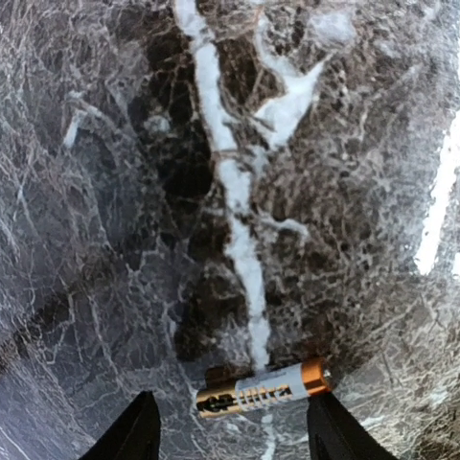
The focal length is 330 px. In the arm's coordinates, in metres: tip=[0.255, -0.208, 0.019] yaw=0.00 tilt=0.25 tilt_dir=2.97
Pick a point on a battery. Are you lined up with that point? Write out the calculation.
Battery: at (302, 380)
Going straight down, the gripper lands at: (234, 405)
Gap right in the image ≈ 0.019 m
Gap up in the image ≈ 0.016 m
Image right, in the arm's axes = (cos(yaw), sin(yaw)) = (cos(0.00), sin(0.00)) = (1.000, 0.000)
Image up, in the arm's axes = (-sin(yaw), cos(yaw)) = (0.000, 1.000)
Move = gap right × image right + gap up × image up = 0.019 × (1.000, 0.000) + 0.016 × (0.000, 1.000) = (0.019, 0.016) m
Goal = tip + move = (0.255, -0.208) + (0.019, 0.016) = (0.274, -0.192) m
Distance to move = √(0.019² + 0.016²) = 0.025 m
Lined up (within 0.02 m)? 0.025 ≥ 0.02, so no
